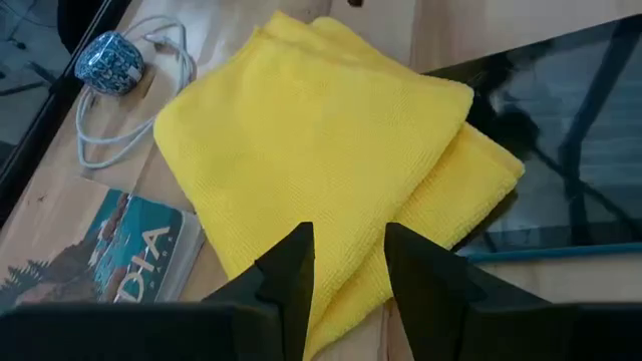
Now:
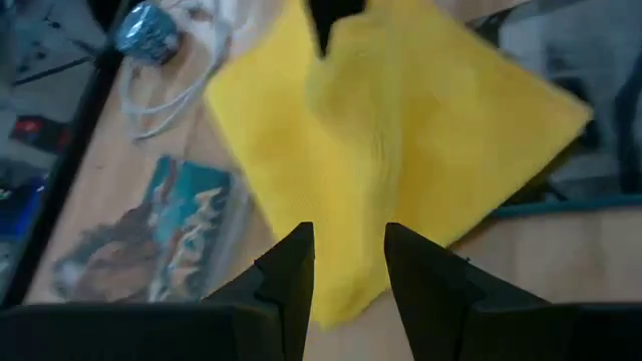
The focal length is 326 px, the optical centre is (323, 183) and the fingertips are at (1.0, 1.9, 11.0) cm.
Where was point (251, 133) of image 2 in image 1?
[202, 165]
